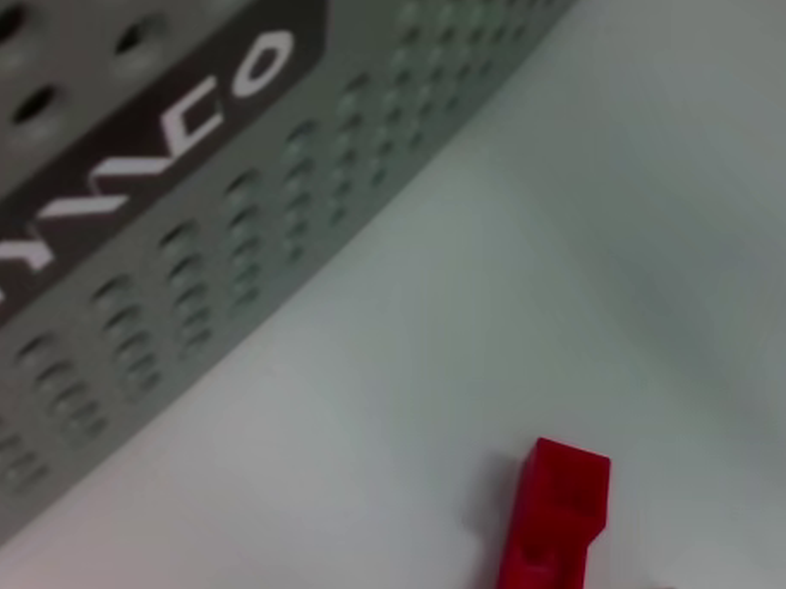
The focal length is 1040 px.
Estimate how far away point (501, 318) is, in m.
0.216
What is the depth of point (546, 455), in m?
0.200
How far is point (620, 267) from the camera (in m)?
0.226
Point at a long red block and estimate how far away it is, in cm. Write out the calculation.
Location: (558, 516)
Edges: (499, 569), (582, 584)
Apparent span = √((582 − 499)² + (584 − 569)²) = 84 px
Physical span ≈ 1.6 cm
Distance = focal length × physical span ÷ apparent span = 1040 × 1.6 ÷ 84 = 19.8 cm
